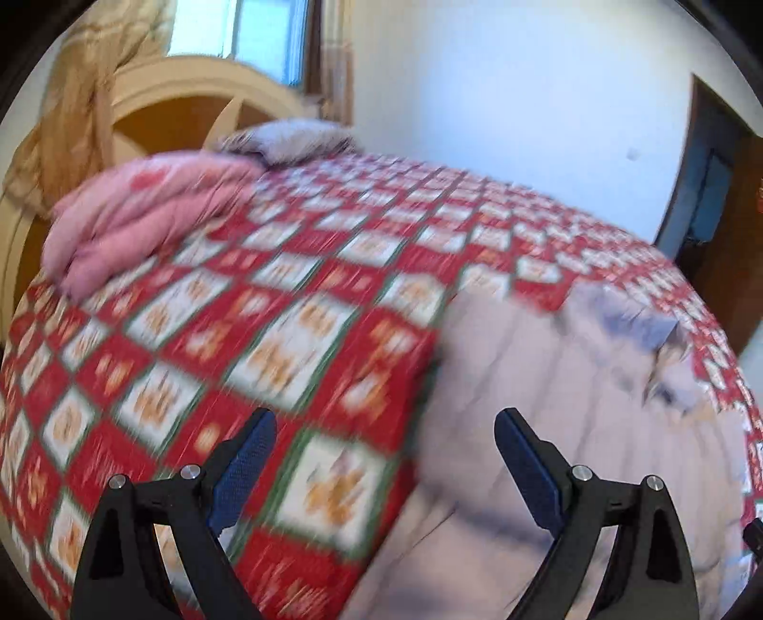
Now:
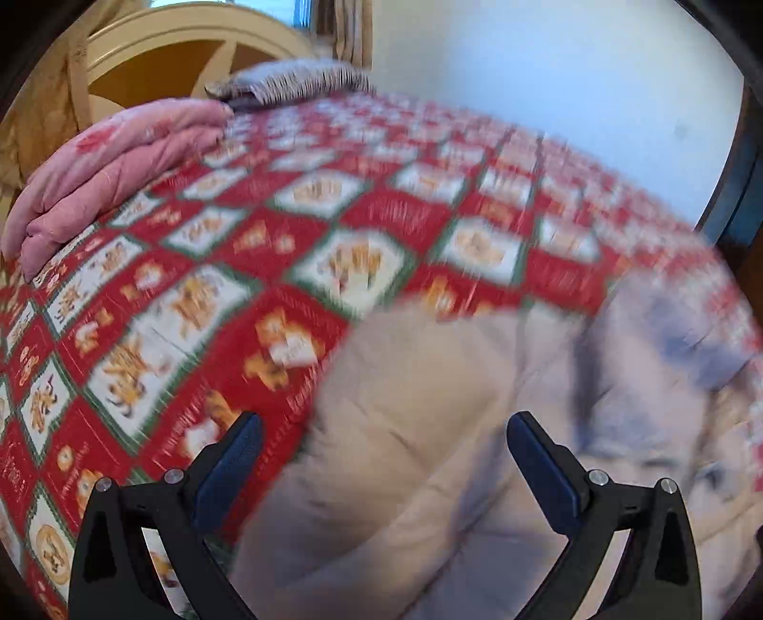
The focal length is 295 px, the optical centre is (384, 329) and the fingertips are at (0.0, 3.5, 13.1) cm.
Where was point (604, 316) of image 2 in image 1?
[562, 309]
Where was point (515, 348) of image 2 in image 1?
[501, 337]
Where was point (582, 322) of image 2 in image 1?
[551, 317]
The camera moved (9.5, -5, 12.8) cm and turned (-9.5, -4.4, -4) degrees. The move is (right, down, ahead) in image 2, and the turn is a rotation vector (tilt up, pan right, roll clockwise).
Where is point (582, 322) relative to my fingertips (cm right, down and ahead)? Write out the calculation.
In image 1: (551, 317)
Lens distortion: large, but it has little effect on this depth
Corrected for the turn = (551, 317) rotated by (9.5, 4.4, 4) degrees = (588, 279)
Parallax in y = 279 - 322 = -43 px
Pixels from centre = 279 - 329 = -50 px
Depth = (focal length × move down - pixels from centre × move ahead) / parallax = (295 × (-5) - (-50) × 12.8) / (-43) = (-1475 - (-640)) / (-43) = -835 / (-43) = 19.4 cm
Right of the camera ≈ 15.6 cm
Down from the camera ≈ -0.5 cm
From the fingertips = (right, down, depth) - fingertips = (15.6, -0.5, 19.4) - (0.0, 3.5, 13.1) = (15.6, -4.0, 6.3) cm
Is that point where the fingertips would close? no
